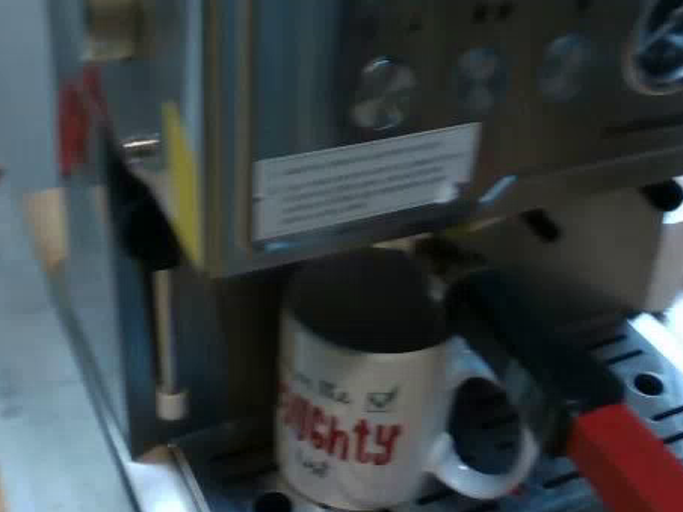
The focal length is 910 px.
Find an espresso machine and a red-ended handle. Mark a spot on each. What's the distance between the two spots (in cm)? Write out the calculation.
Espresso machine: pixel (250, 136), depth ≈ 23.8 cm
Red-ended handle: pixel (670, 511), depth ≈ 25.0 cm
Difference in the image plane ≈ 15.0 cm
Depth difference = 25.0 − 23.8 = 1.2 cm
Straight-line distance = √(difference in the image plane² + depth difference²) = √(15.0² + 1.2²) = 15.0 cm
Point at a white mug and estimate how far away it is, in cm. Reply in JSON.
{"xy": [364, 397], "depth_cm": 37.1}
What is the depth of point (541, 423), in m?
0.283
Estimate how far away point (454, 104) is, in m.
0.262
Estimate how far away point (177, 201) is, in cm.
27.1
